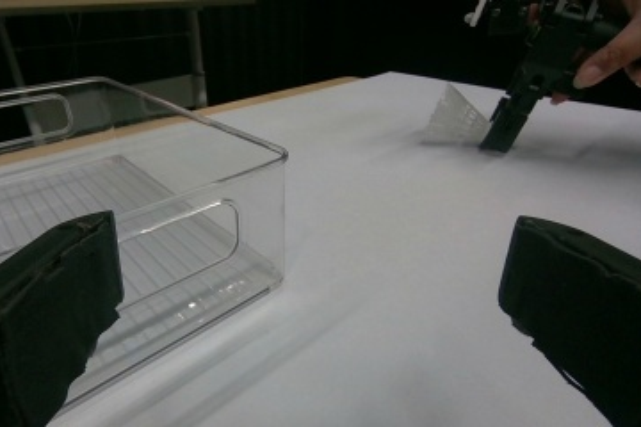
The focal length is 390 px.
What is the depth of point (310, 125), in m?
0.46
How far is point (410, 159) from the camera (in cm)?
37.0
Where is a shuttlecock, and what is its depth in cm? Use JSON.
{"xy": [453, 116], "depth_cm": 38.8}
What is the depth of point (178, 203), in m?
0.15
